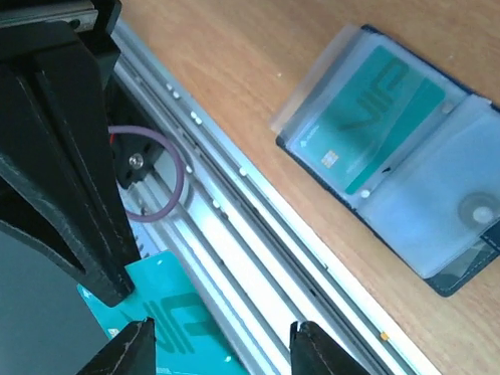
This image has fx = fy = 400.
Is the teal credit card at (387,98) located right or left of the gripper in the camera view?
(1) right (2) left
1
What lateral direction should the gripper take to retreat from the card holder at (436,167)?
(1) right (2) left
2
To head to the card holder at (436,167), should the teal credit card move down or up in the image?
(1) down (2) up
1
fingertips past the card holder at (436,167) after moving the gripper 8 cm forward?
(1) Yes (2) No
2
